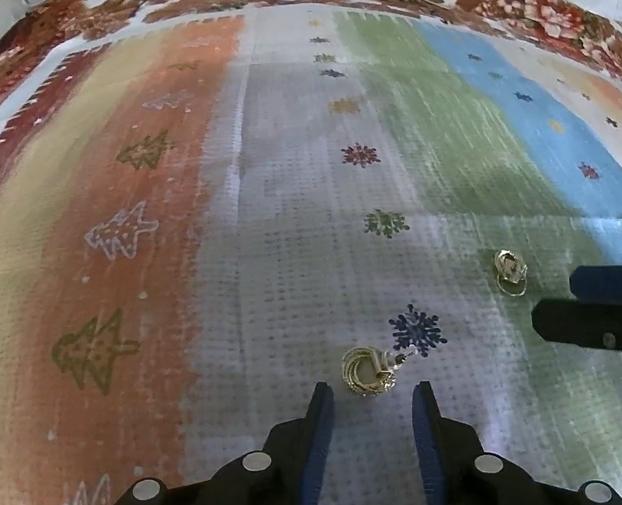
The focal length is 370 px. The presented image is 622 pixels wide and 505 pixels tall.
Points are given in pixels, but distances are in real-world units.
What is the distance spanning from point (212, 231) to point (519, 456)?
165 millimetres

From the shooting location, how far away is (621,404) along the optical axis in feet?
0.378

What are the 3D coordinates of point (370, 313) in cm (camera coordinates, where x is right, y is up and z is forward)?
(2.4, -2.4, 14.5)

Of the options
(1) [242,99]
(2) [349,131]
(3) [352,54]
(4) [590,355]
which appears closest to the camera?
(4) [590,355]

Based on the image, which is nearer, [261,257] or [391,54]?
[261,257]

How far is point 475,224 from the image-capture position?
0.181 meters

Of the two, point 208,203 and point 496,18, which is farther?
point 496,18

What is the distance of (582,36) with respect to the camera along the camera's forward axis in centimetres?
60.1

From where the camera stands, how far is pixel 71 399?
0.116 meters

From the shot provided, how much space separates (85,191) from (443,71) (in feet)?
1.075

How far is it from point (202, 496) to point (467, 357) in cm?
11.1

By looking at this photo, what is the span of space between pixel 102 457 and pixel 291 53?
351 millimetres

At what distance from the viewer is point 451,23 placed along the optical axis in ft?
1.614

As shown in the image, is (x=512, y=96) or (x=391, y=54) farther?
(x=391, y=54)

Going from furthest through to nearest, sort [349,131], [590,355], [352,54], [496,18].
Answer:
[496,18] → [352,54] → [349,131] → [590,355]

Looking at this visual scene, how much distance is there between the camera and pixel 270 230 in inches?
6.80

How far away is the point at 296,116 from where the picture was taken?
9.49 inches

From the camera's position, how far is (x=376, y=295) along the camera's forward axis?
0.494ft

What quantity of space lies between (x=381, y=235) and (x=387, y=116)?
11.9 centimetres

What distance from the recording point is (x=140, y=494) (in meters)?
0.062

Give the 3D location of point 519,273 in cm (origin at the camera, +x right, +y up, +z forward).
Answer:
(10.3, -0.8, 16.1)

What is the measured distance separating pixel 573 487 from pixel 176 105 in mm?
333

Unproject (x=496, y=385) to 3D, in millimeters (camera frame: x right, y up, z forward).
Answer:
(73, -51, 125)
